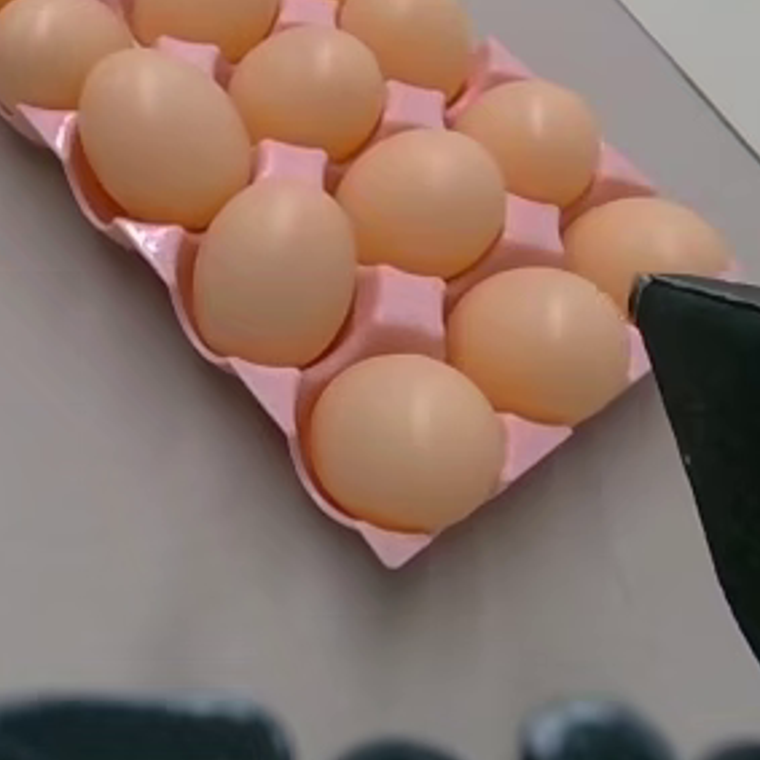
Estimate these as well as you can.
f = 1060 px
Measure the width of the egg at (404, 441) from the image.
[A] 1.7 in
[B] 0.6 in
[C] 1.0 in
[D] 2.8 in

A

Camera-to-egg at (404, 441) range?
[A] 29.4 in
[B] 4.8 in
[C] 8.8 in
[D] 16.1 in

C

